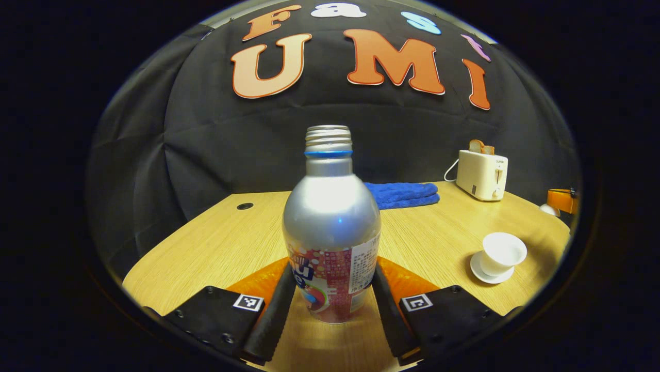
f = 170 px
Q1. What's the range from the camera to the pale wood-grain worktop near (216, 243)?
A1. 0.239 meters

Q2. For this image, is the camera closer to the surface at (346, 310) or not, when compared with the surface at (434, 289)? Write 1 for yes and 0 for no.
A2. 0

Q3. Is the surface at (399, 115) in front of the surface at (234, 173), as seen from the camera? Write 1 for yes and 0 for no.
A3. 1

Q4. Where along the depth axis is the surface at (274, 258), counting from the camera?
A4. 0.217 meters

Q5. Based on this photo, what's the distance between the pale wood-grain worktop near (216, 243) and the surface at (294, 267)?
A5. 0.245 meters

